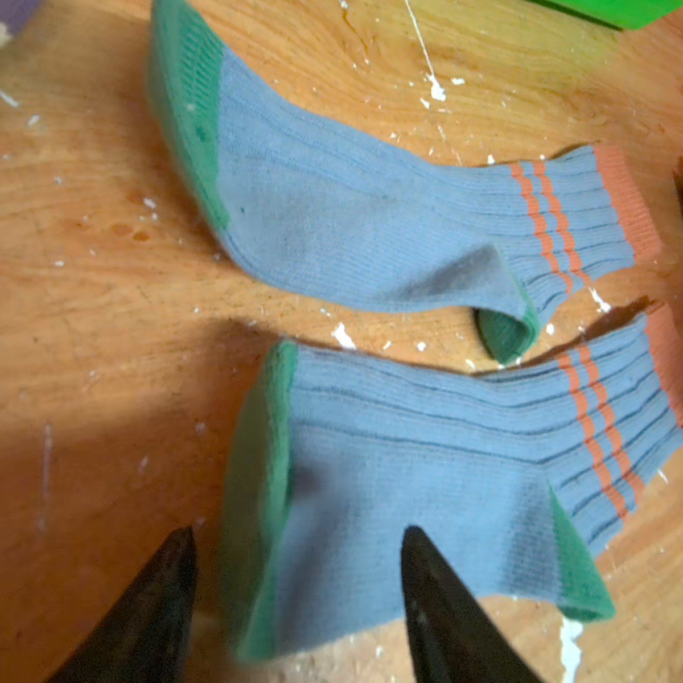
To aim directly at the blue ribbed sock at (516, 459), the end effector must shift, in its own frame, down.
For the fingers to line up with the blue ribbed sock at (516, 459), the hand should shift 3.6in to the right.
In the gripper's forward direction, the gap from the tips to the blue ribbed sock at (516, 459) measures 2.1in.
